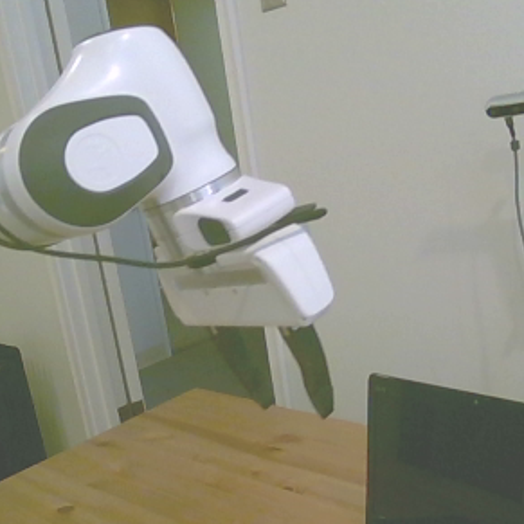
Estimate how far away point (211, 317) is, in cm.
64.9
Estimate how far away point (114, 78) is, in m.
0.516
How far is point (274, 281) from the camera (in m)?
0.550
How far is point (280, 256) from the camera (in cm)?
53.4
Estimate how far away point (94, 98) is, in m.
0.498
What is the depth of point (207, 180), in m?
0.557
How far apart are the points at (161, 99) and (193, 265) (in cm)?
13.5
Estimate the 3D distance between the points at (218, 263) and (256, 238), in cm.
6.6
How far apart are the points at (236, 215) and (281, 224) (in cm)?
4.0
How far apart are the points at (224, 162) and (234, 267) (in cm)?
8.4
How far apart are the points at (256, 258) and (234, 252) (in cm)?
2.1
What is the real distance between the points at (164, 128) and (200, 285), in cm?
15.4
